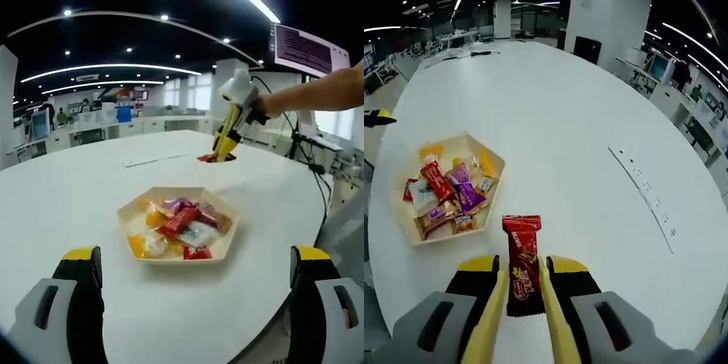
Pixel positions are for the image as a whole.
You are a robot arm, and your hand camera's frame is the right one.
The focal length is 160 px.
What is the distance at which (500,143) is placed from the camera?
319 mm

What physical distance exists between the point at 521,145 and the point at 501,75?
43.3cm

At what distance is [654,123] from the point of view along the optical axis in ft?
1.715

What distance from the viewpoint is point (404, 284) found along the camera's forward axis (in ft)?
0.452

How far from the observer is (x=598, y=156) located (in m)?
0.343

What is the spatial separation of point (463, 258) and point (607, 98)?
26.21 inches

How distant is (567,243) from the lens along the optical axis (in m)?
0.232

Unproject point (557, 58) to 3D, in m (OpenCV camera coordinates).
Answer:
(0.108, -0.805, 0.815)

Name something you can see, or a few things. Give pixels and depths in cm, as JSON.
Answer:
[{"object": "red foil-wrapped snack bar", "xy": [522, 262], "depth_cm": 12.3}, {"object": "round white table", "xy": [588, 152], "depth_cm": 34.5}]

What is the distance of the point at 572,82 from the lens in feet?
1.861

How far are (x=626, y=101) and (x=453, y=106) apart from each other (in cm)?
67.0

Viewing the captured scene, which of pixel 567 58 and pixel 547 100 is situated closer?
pixel 547 100

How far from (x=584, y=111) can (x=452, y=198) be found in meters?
0.416

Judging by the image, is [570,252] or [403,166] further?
[403,166]

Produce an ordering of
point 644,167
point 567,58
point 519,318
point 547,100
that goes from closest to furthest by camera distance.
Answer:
1. point 519,318
2. point 644,167
3. point 547,100
4. point 567,58

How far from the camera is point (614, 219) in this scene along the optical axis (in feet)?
0.876

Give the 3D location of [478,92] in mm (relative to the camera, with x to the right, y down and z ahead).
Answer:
(-213, -301, 435)

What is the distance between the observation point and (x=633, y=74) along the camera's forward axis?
74.93 inches
